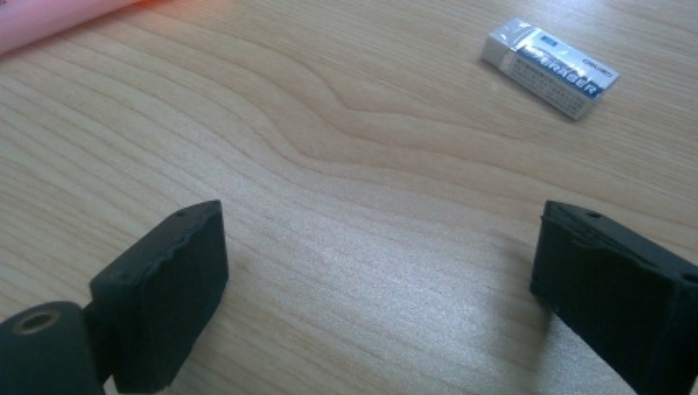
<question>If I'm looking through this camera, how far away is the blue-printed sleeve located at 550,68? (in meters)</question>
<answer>0.122 m</answer>
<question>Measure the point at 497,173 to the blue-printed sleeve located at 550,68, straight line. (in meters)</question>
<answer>0.043 m</answer>
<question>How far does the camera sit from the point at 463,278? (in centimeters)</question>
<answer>10.0 cm</answer>
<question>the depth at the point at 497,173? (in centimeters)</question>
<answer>11.5 cm</answer>
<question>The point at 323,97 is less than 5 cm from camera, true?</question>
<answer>No</answer>
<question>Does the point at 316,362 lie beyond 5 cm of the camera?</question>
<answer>Yes</answer>
